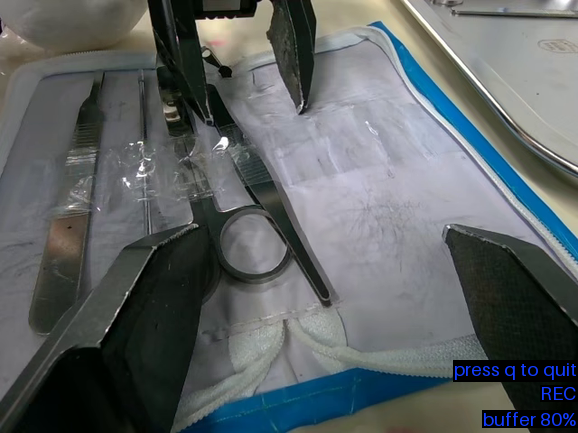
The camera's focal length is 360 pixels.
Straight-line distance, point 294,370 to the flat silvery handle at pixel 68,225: 3 inches.
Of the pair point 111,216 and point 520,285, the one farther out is point 111,216.
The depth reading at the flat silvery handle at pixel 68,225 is 4 inches.
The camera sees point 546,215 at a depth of 4 inches.
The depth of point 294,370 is 3 inches.
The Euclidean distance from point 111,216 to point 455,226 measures 4 inches.
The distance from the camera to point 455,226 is 4 inches.
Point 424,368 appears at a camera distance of 3 inches.
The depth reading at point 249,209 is 4 inches.
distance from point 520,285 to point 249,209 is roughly 3 inches
